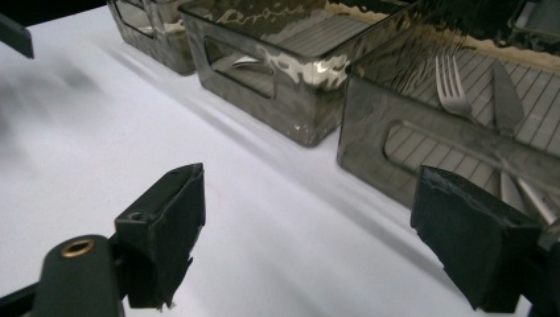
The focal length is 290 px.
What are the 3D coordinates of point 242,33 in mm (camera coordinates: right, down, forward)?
(-26, -86, 198)

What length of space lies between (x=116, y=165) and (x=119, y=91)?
0.362 ft

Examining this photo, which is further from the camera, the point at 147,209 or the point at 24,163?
the point at 24,163

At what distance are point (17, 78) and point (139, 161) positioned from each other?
0.237 metres

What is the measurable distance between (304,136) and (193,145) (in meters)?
0.090

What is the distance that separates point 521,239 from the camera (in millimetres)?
61

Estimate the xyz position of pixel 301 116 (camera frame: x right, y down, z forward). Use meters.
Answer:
(0.016, -0.029, 0.205)

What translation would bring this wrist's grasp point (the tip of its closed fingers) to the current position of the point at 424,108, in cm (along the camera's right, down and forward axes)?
(5.8, -2.9, 2.0)

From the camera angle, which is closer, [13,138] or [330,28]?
[13,138]

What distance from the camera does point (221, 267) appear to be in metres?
0.164

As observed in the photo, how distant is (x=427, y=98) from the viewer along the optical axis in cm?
25.6

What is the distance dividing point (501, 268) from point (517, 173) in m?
0.074

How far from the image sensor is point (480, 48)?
314 millimetres

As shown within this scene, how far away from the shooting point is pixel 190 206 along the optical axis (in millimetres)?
81

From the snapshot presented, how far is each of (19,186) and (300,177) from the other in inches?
8.34

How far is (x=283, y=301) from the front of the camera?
0.149 meters

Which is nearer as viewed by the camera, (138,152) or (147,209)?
(147,209)

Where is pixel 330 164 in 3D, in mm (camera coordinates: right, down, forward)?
(37, 5, 210)

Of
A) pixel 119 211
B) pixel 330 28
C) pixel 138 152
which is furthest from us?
pixel 330 28

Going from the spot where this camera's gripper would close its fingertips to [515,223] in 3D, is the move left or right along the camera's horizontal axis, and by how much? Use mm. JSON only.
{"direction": "right", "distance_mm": 42}

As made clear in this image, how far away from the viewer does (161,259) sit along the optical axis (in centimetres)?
6.6

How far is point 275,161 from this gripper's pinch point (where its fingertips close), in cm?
10.3

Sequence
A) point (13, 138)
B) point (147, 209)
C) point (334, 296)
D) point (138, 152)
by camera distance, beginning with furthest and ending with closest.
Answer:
point (13, 138), point (138, 152), point (334, 296), point (147, 209)

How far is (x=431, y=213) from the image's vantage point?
0.282 feet

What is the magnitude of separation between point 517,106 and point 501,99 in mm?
13

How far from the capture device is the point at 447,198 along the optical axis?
0.259 feet

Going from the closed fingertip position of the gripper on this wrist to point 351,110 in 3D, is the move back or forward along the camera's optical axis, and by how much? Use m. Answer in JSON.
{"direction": "forward", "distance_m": 0.056}
